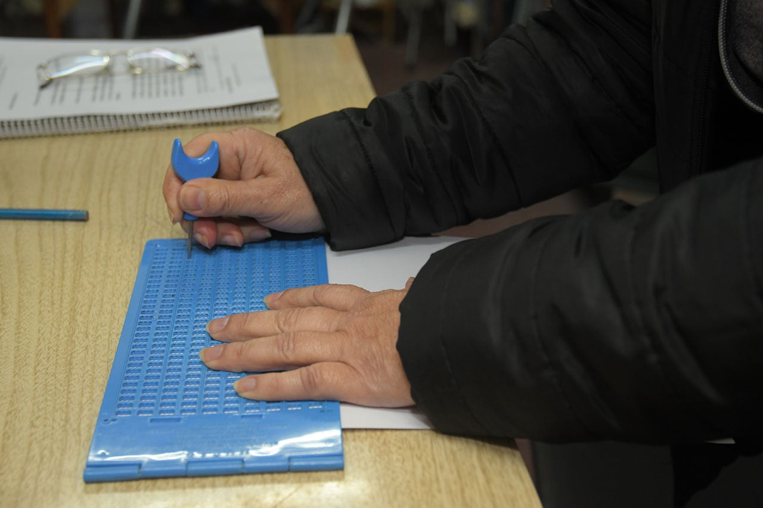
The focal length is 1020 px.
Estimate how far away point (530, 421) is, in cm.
52.1
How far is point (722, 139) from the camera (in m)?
0.648
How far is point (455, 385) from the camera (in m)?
0.529
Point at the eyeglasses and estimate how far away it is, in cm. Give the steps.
Pixel: (105, 62)
Edges: (37, 68), (195, 58)
Apparent size = sqrt((195 - 37)^2 + (68 - 58)^2) = 158 px
Real size: about 13.5 cm
Distance from the camera = focal length * real size / apparent size = 1020 * 13.5 / 158 = 87.2 cm
